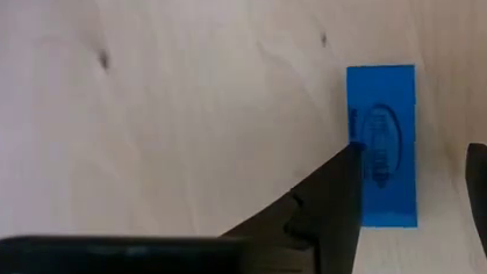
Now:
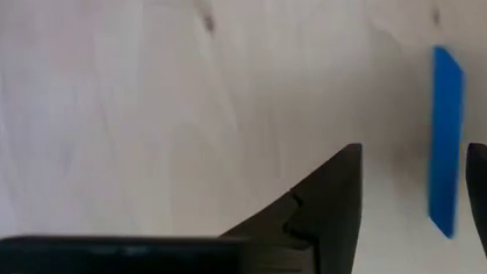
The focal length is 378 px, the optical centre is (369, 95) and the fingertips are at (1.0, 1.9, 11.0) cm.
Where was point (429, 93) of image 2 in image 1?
[329, 112]
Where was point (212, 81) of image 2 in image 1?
[111, 118]
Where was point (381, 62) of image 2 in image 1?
[277, 86]
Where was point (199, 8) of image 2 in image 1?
[94, 47]
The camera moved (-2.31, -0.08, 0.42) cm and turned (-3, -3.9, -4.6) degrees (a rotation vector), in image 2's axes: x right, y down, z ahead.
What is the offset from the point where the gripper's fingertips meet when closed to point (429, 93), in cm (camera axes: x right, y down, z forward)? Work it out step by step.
Same point in image 1: (329, 112)
Lens distortion: small
Corrected for the turn = (329, 112) rotated by (3, 3.9, 4.6) degrees = (354, 90)
Parallax in x = 354 - 429 = -75 px
Pixels from centre = 354 - 369 = -15 px
Depth = (focal length · move right - pixels from centre · move ahead) / parallax = (378 · (-2.31) - (-15) · 0.42) / (-75) = (-873.18 - (-6.3)) / (-75) = -866.88 / (-75) = 11.6 cm
Right of the camera = (x - centre x) · depth / focal length = (429 - 369) · 11.6 / 378 = 1.8 cm
Down from the camera = (y - centre y) · depth / focal length = (93 - 95) · 11.6 / 378 = -0.1 cm
From the fingertips = (right, down, depth) - fingertips = (1.8, -0.1, 11.6) - (1.0, 1.9, 11.0) = (0.8, -2.0, 0.6) cm
Between the fingers? maybe
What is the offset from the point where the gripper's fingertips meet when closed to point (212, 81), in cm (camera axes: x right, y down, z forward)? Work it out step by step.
Same point in image 1: (111, 118)
Lens distortion: small
Corrected for the turn = (111, 118) rotated by (3, 3.9, 4.6) degrees = (147, 79)
Parallax in x = 147 - 212 = -65 px
Pixels from centre = 147 - 369 = -222 px
Depth = (focal length · move right - pixels from centre · move ahead) / parallax = (378 · (-2.31) - (-222) · 0.42) / (-65) = (-873.18 - (-93.24)) / (-65) = -779.94 / (-65) = 12.0 cm
Right of the camera = (x - centre x) · depth / focal length = (212 - 369) · 12.0 / 378 = -5.0 cm
Down from the camera = (y - centre y) · depth / focal length = (81 - 95) · 12.0 / 378 = -0.4 cm
From the fingertips = (right, down, depth) - fingertips = (-5.0, -0.4, 12.0) - (1.0, 1.9, 11.0) = (-6.0, -2.3, 1.0) cm
Between the fingers? no
